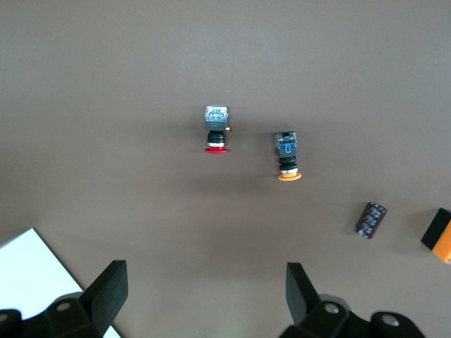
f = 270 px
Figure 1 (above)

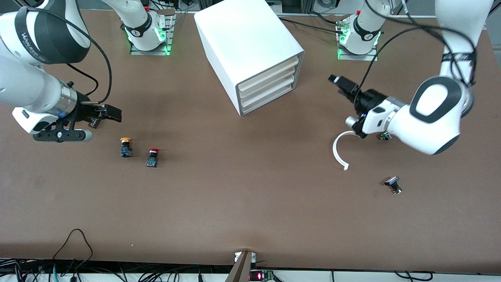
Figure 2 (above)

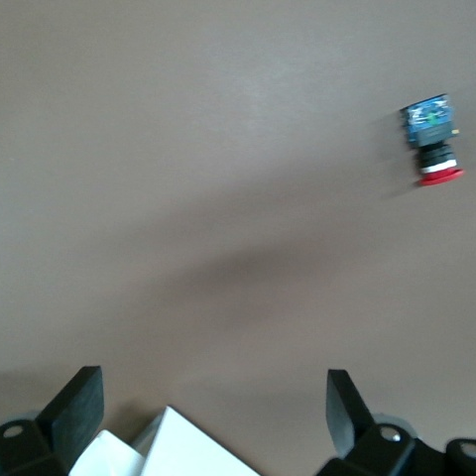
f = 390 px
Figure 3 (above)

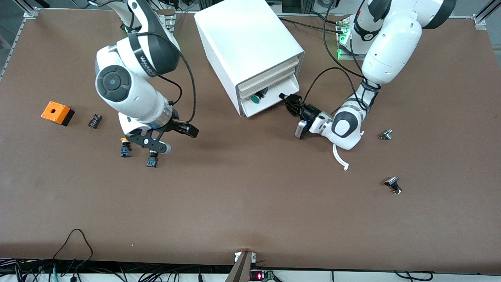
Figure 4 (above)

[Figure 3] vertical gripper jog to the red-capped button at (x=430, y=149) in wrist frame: 121 mm up.
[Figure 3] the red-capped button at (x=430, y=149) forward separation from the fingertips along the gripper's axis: 209 mm.
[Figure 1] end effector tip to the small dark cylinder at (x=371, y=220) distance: 421 mm.
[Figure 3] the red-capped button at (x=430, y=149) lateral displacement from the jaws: 189 mm right.
